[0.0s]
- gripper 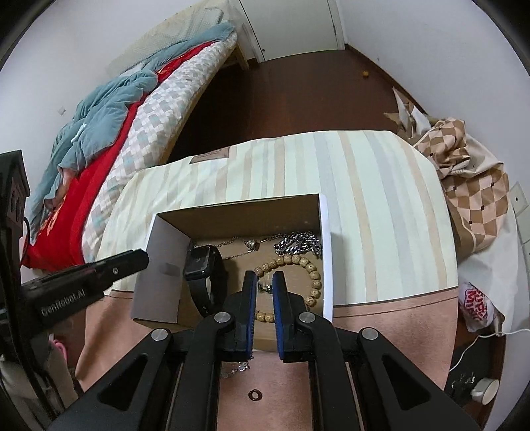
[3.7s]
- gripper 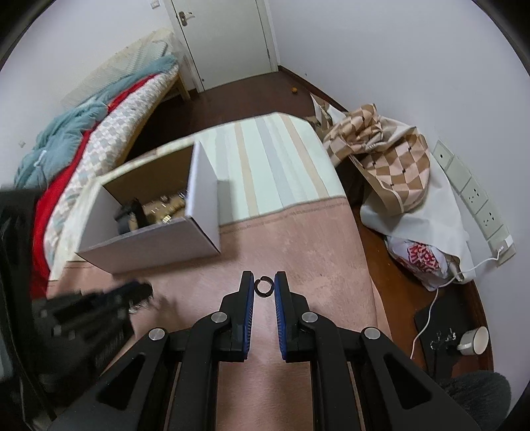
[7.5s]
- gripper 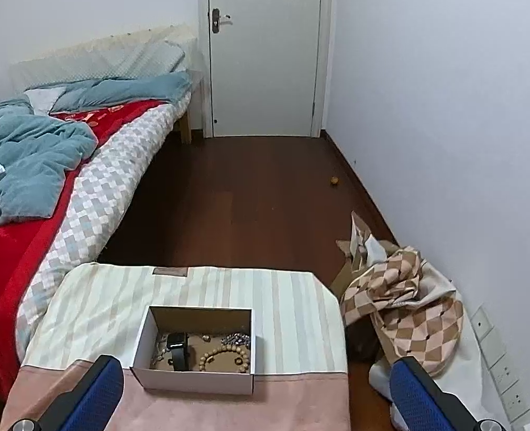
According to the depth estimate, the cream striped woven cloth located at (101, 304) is 56.4 cm from the camera.
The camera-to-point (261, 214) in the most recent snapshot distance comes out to 164.4 cm.
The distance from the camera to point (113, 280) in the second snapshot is 22.1 cm.
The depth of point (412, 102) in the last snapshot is 117.2 cm.
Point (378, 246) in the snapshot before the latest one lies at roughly 62.4 cm from the camera.
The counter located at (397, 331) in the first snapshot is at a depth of 14.3 cm.
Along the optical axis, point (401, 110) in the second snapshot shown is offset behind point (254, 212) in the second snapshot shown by 33.2 cm.
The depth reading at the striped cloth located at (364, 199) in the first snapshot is 21.3 cm.
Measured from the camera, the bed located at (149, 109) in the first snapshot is 54.1 cm away.
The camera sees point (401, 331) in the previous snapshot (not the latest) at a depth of 45.9 cm.
